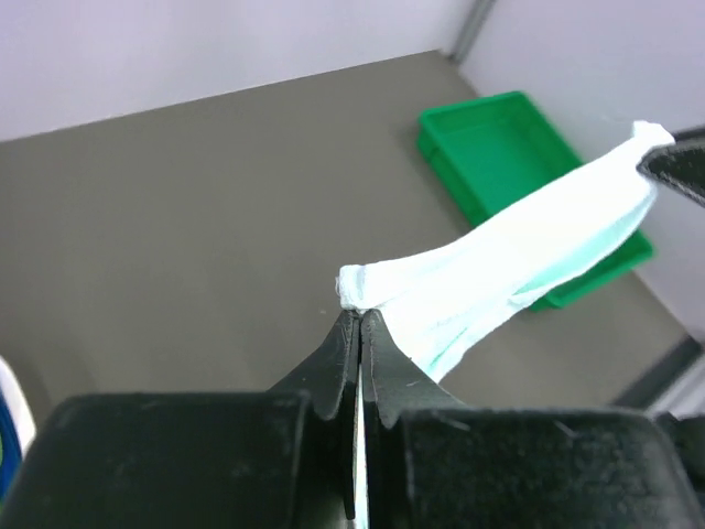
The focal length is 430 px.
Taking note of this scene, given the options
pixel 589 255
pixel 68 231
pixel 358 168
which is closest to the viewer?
pixel 589 255

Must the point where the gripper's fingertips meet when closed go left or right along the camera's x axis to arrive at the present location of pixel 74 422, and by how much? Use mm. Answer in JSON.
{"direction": "left", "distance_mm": 23}

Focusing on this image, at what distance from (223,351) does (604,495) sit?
51.5cm

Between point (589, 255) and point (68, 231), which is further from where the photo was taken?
point (68, 231)

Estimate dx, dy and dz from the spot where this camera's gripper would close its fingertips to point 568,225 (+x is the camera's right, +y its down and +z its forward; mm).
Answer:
(96, -37, 47)

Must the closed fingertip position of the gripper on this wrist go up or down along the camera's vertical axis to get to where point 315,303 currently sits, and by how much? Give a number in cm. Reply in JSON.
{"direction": "down", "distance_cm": 3.1}

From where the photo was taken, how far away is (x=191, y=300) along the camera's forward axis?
0.524 m

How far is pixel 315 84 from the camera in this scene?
76.0 cm

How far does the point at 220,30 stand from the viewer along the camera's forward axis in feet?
1.982

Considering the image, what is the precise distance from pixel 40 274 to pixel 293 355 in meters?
0.309

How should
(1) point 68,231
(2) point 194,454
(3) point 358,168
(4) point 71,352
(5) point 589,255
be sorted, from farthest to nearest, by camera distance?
(3) point 358,168 → (1) point 68,231 → (4) point 71,352 → (5) point 589,255 → (2) point 194,454

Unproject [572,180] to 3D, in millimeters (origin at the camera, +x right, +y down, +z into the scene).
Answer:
(102, -41, 204)

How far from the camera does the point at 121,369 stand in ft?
1.539

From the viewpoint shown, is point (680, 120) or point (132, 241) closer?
point (132, 241)

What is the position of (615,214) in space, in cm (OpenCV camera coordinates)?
(12.6, -2.5, 20.9)

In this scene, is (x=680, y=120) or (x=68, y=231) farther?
(x=680, y=120)

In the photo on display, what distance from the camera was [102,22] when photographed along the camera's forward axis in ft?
1.682

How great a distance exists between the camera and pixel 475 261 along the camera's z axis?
171 millimetres

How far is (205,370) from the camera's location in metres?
0.491

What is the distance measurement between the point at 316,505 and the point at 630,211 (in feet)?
0.733

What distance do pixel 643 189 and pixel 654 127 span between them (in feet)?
0.109

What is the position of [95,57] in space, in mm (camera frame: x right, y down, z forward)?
(-334, -264, 541)

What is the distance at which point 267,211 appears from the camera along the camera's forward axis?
611 mm

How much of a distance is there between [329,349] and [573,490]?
0.258 feet

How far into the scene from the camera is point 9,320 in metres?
0.465

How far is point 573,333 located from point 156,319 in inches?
22.70

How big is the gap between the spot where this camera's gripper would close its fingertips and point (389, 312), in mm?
11
